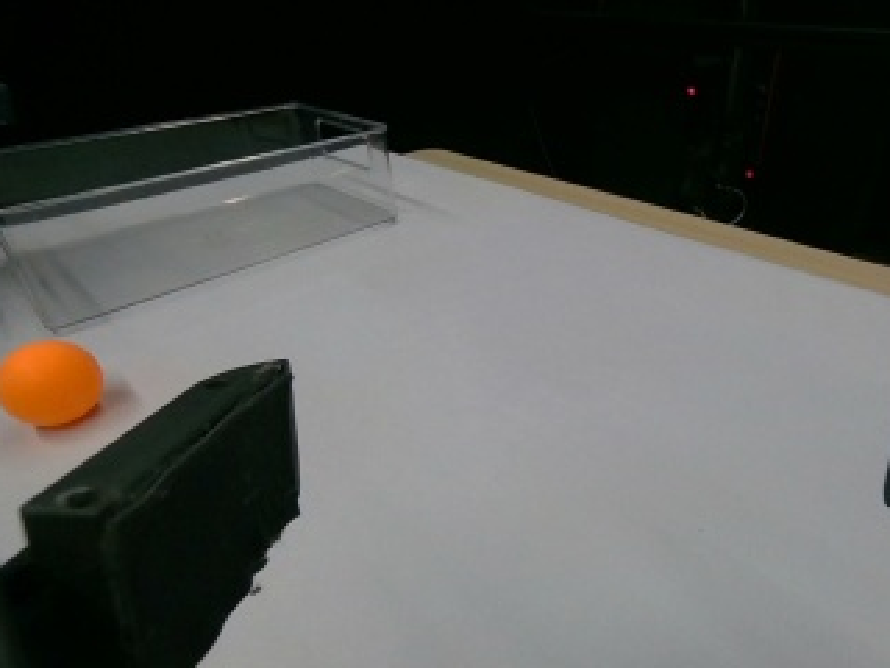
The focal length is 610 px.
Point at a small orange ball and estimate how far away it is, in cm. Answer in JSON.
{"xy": [51, 382], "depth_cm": 26.8}
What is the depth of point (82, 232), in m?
0.346
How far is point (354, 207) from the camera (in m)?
0.471
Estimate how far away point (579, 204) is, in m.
0.539
